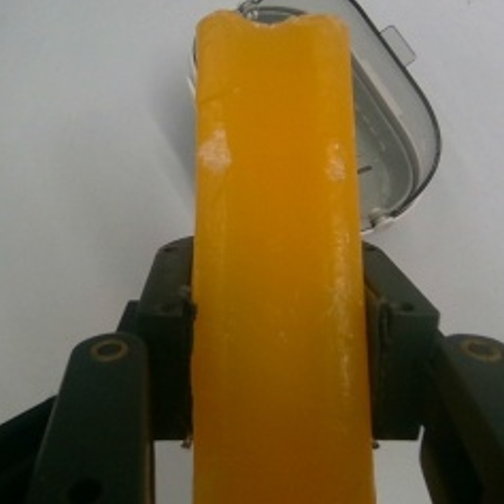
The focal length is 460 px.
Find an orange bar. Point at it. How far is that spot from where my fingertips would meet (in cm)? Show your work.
Where the fingertips would meet: pixel (263, 275), depth ≈ 11.2 cm
Orange bar: pixel (281, 430), depth ≈ 7.6 cm
Ahead = object depth - fingertip depth = 7.6 - 11.2 = -3.6 cm
Right of the fingertips ≈ 0.0 cm
Down from the fingertips ≈ 2.4 cm
Distance = sqrt(ahead^2 + right^2 + down^2) = sqrt((-3.6)^2 + 0.0^2 + 2.4^2) = 4.3 cm
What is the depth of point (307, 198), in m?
0.084
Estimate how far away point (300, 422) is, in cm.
7.6
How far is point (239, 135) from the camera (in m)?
0.087
